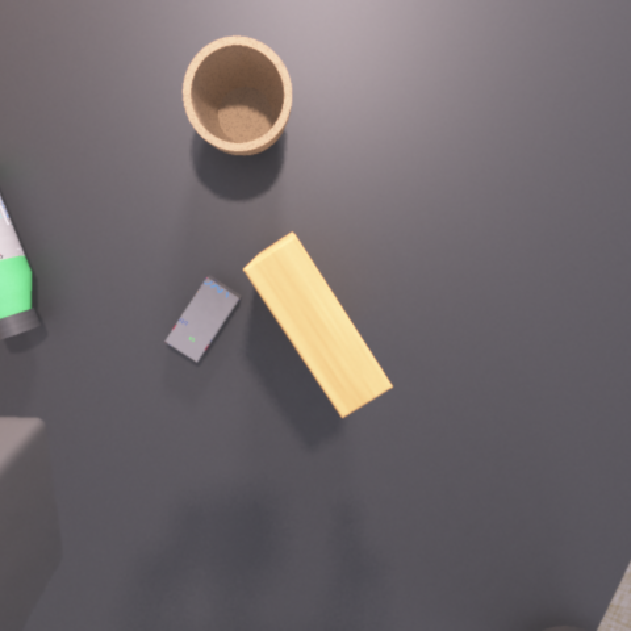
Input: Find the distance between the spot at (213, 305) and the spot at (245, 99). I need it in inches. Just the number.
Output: 5.5
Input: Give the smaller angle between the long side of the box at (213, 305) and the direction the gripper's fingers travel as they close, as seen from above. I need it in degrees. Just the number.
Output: 57
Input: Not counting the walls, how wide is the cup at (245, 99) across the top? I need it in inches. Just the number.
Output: 2.1
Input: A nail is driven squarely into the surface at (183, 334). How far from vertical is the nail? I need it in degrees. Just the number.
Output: 0
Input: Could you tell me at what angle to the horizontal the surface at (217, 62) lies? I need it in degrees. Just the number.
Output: 87
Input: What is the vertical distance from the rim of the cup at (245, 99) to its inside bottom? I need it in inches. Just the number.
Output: 2.3
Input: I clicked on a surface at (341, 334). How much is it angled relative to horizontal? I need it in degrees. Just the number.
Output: 0
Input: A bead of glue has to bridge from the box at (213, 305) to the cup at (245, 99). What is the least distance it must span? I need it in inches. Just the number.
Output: 3.3
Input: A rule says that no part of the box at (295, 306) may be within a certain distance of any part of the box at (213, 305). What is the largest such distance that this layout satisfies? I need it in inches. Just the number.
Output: 1.1
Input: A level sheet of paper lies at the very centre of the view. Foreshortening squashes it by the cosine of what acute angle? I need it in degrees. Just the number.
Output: 10
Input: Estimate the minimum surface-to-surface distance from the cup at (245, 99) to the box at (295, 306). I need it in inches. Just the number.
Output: 2.1
